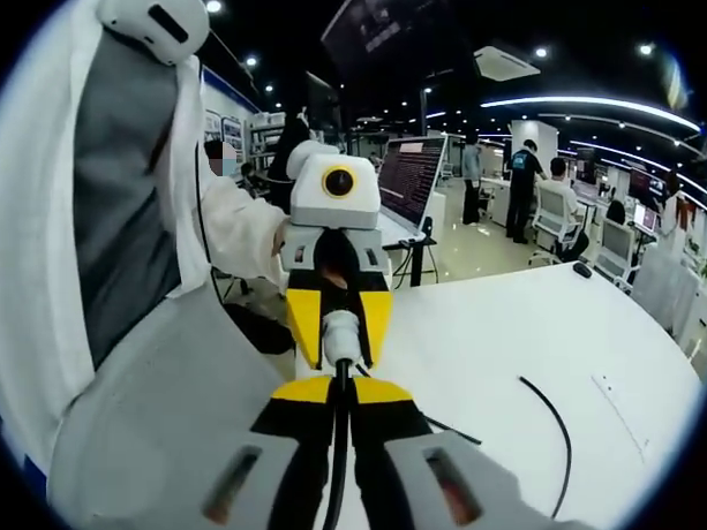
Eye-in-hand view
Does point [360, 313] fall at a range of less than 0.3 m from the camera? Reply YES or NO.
YES
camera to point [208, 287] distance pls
Close to 26.9 cm.
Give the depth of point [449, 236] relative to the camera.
Looks like 319.5 cm.
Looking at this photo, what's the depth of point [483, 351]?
Its depth is about 40.9 cm.
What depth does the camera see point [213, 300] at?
Its depth is about 27.4 cm.
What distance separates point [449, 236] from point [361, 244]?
Roughly 330.5 cm in a straight line.
